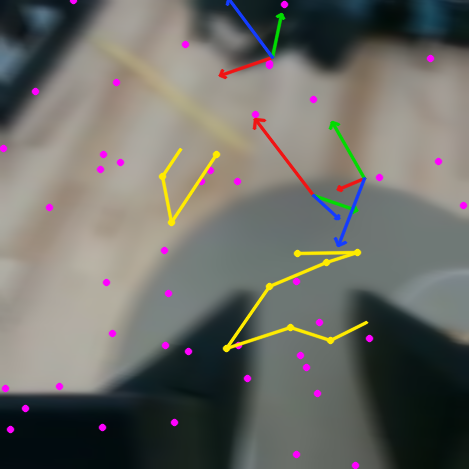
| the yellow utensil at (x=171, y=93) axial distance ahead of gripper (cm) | 39.5 |
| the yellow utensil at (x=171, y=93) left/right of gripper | left |
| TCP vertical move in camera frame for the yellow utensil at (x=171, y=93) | up |
